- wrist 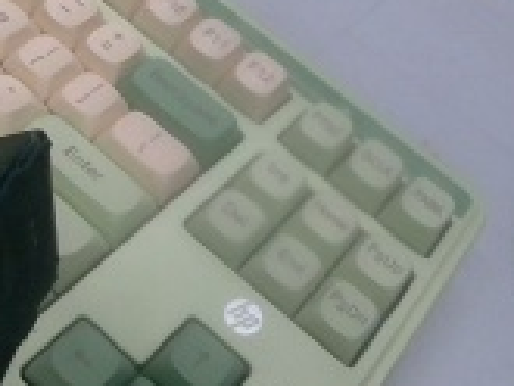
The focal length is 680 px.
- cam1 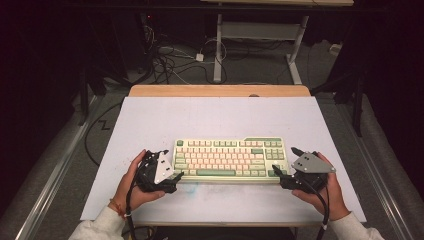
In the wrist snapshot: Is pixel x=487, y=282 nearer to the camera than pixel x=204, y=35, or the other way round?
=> pixel x=204, y=35
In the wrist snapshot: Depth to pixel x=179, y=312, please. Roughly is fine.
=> 17cm
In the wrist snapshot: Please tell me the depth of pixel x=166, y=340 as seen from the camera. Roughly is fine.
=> 16cm
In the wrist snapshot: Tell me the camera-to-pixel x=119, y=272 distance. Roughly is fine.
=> 17cm
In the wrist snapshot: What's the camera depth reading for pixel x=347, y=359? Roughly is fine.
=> 18cm
